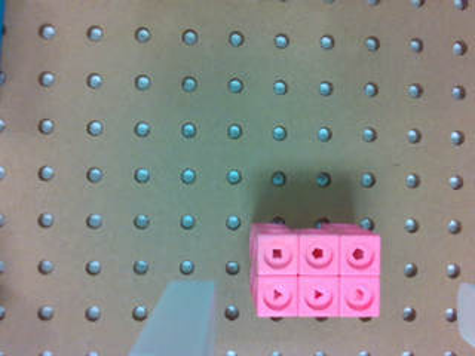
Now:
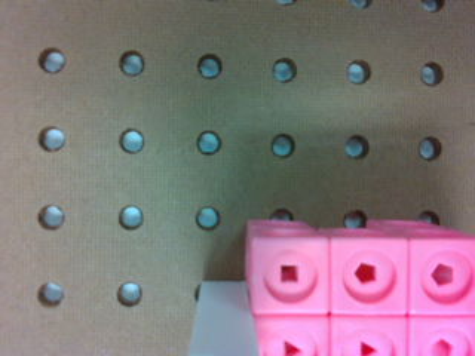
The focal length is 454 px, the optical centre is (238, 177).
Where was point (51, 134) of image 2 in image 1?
[141, 172]
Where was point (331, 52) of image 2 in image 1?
[308, 122]
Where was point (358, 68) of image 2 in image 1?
[324, 131]
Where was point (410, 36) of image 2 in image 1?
[356, 112]
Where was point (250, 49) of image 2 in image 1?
[258, 121]
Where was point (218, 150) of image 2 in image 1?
[240, 181]
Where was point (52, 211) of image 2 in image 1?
[141, 217]
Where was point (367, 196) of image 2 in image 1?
[330, 209]
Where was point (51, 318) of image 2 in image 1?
[141, 281]
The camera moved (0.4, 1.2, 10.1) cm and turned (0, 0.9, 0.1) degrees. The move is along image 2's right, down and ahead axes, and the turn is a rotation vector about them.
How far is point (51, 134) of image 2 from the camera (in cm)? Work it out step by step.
Same point in image 1: (141, 172)
Lens distortion: small
Without the rotation = (141, 172) rotated by (0, -0.9, -0.1) degrees = (134, 172)
Shift in x = 134 - 51 = 83 px
Pixels from centre = 134 - 238 = -104 px
Depth = (focal length * move right - pixels from centre * move ahead) / shift = (454 * 0.4 - (-104) * 10.1) / 83 = (181.6 - (-1050.4)) / 83 = 1232 / 83 = 14.8 cm
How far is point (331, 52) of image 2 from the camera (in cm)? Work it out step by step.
Same point in image 1: (308, 122)
Lens distortion: small
Without the rotation = (308, 122) rotated by (0, -0.9, -0.1) degrees = (301, 122)
Shift in y = 122 - 52 = 70 px
Pixels from centre = 122 - 177 = -55 px
Depth = (focal length * move down - pixels from centre * move ahead) / shift = (454 * 1.2 - (-55) * 10.1) / 70 = (544.8 - (-555.5)) / 70 = 1100.3 / 70 = 15.7 cm
